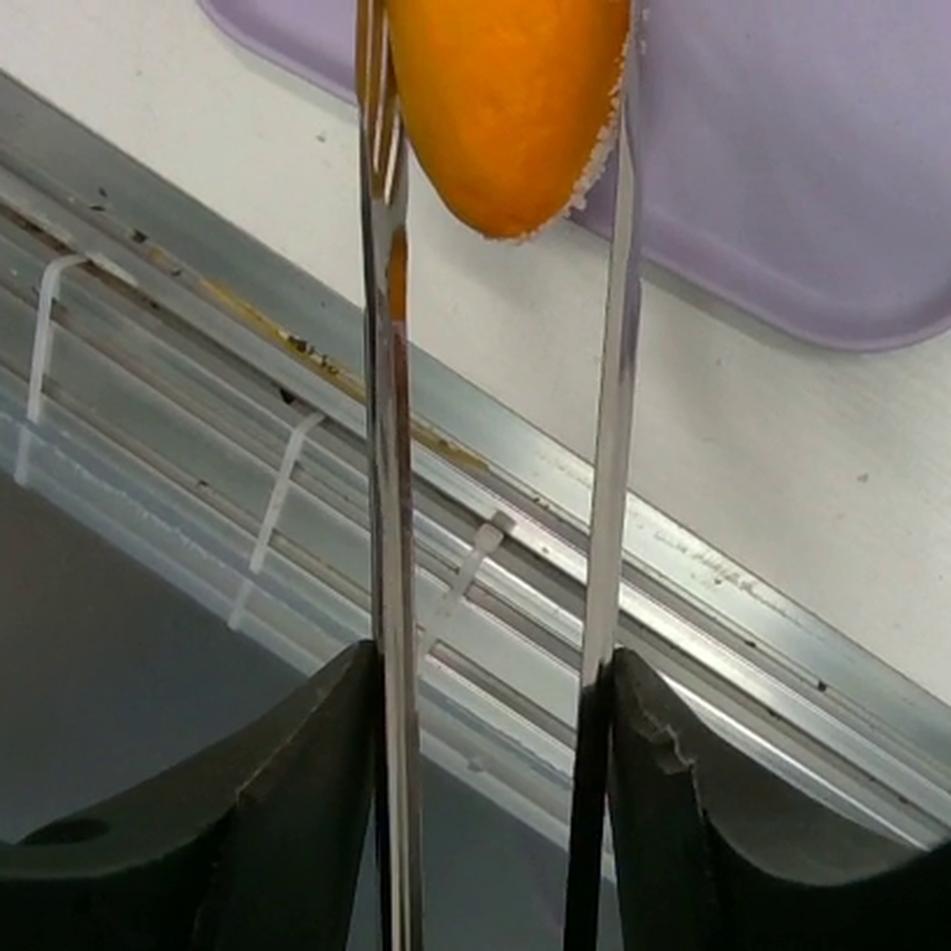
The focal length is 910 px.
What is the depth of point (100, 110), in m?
0.26
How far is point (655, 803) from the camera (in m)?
0.08
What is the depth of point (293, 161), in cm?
25.2
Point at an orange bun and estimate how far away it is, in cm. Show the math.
Pixel: (509, 82)
Opposite edges: (404, 119), (613, 119)
Span in the image = 613 − 404 = 209 px
True span ≈ 3.9 cm
Depth = focal length × true span / span in the image = 910 × 3.9 / 209 = 17.0 cm
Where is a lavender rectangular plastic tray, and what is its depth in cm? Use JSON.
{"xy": [859, 161], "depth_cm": 20.4}
